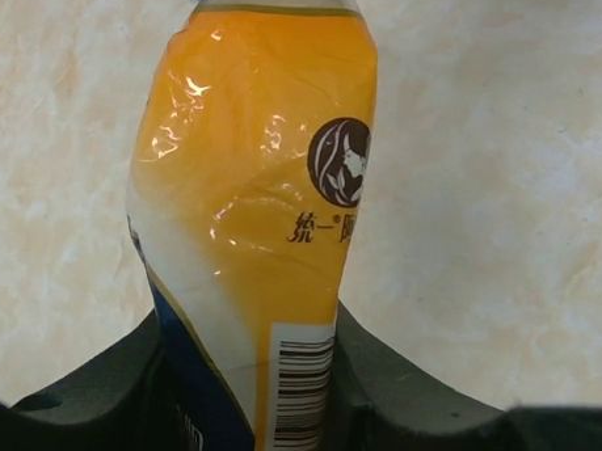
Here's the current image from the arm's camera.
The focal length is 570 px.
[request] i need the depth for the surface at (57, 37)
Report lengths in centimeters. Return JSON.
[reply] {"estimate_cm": 45.7}
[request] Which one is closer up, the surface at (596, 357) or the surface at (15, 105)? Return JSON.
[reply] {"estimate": "surface at (596, 357)"}
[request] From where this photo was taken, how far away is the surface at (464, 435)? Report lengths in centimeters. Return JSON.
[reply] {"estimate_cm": 4.7}
